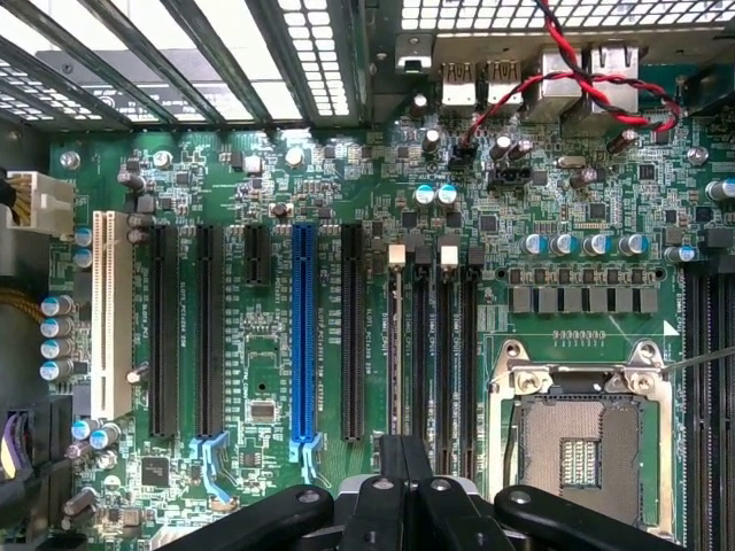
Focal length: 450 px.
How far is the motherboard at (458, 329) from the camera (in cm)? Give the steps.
Actual size ≈ 27.9 cm
Edges: (57, 336), (710, 325)
Size in the image = √((710 - 57)² + (336 - 325)²) = 653 px
Distance = focal length · actual size / size in the image = 450 · 27.9 / 653 = 19.2 cm
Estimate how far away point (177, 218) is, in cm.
19.8
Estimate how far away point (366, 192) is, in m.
0.196
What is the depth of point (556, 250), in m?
0.188
